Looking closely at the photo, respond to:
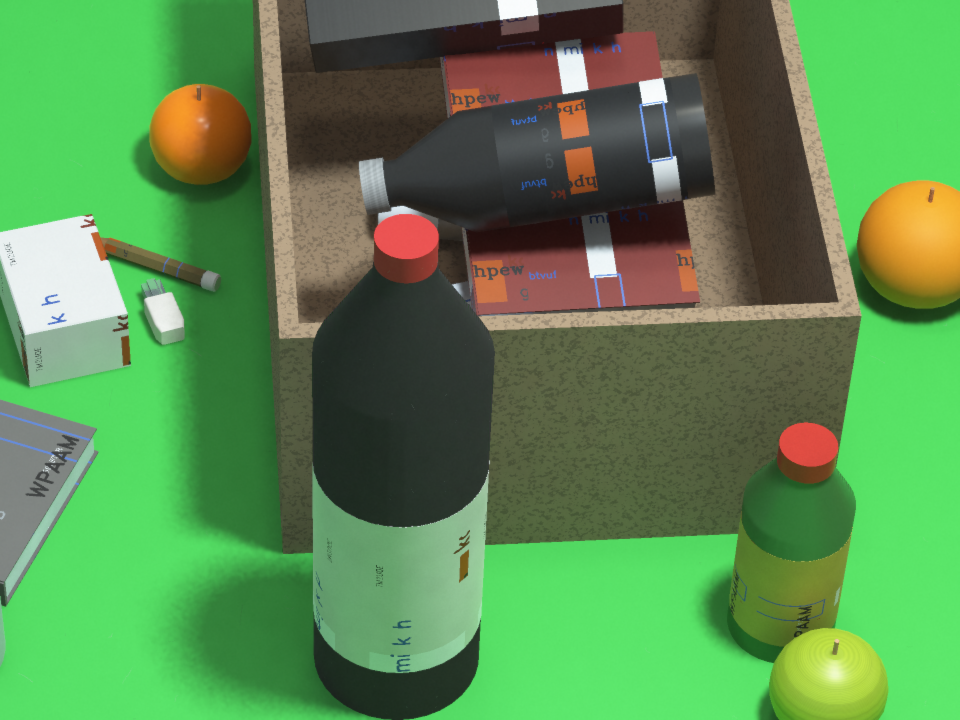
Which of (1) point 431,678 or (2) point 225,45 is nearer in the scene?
(1) point 431,678

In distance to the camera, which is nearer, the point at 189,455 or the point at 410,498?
the point at 410,498

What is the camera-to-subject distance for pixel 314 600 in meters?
1.71

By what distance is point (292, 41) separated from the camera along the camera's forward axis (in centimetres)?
204.9

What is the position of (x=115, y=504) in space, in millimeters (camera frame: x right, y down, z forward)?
(-201, 80, 1823)

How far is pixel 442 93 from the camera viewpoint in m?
2.06

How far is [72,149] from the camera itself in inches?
79.43

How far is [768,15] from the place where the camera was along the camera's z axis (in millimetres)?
1884

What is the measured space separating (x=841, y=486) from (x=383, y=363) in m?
0.28

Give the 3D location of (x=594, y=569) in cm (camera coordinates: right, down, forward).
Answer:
(6.2, 11.4, 180.2)

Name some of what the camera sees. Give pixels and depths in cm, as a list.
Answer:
- pencil (162, 264): 193.9 cm

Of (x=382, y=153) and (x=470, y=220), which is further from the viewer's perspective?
(x=382, y=153)

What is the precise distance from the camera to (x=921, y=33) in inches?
83.39

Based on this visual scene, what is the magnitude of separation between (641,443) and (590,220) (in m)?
0.15

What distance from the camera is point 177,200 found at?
1.99 meters

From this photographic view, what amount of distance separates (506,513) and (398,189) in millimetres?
187

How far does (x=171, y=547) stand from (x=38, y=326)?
153mm

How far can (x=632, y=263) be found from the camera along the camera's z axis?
1.84 m
